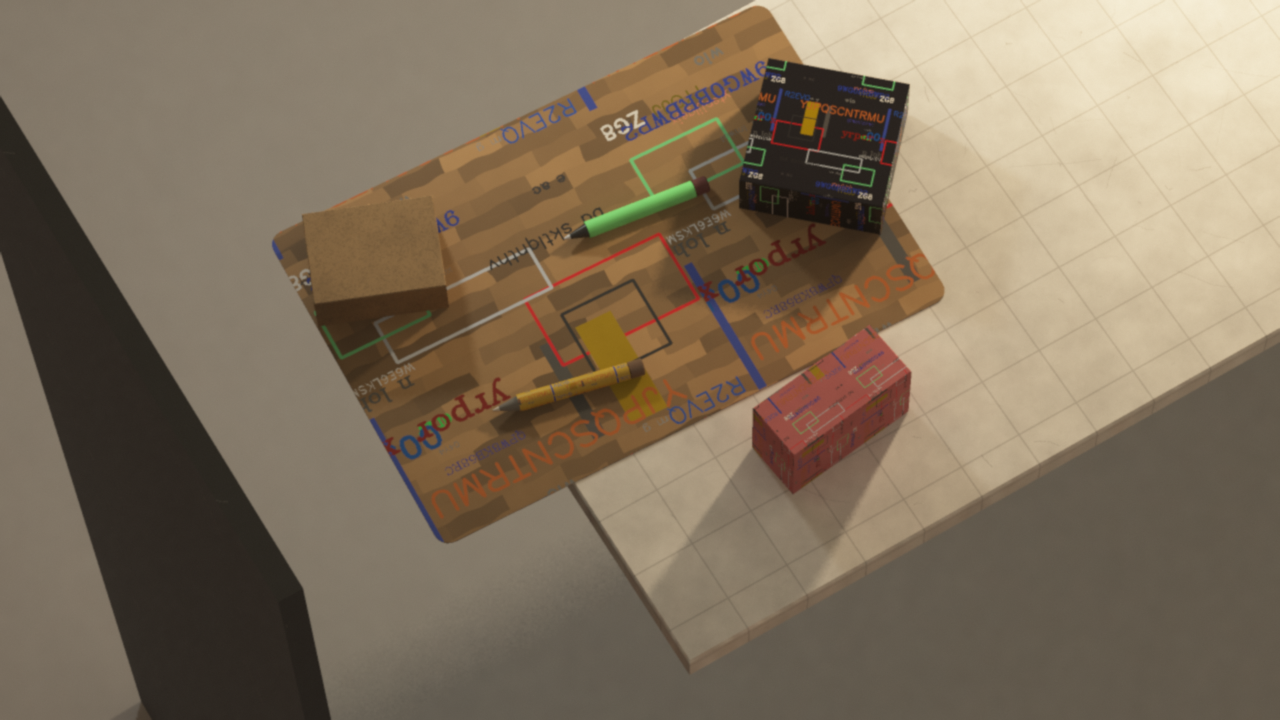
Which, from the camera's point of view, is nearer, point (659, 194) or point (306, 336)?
point (659, 194)

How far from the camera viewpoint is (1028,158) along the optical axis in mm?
4012

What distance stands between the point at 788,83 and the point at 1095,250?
299 mm

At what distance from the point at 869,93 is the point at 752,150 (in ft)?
0.376

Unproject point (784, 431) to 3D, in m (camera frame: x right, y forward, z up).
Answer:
(0.119, 3.817, -0.059)

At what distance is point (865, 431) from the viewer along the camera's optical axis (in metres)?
3.877

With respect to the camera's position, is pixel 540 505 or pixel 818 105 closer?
pixel 818 105

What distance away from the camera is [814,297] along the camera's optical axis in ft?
12.980

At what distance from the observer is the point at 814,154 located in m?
3.956

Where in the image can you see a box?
(824, 146)

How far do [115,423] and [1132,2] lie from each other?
1.030m

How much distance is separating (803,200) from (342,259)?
39.5cm

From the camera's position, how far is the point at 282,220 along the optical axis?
486.9 cm

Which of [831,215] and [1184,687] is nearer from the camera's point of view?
[831,215]

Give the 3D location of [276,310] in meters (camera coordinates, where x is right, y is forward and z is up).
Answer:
(-0.377, 4.824, 0.051)

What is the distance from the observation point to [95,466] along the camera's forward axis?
3901 millimetres

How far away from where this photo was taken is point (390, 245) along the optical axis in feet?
12.913

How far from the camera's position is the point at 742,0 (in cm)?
497.4
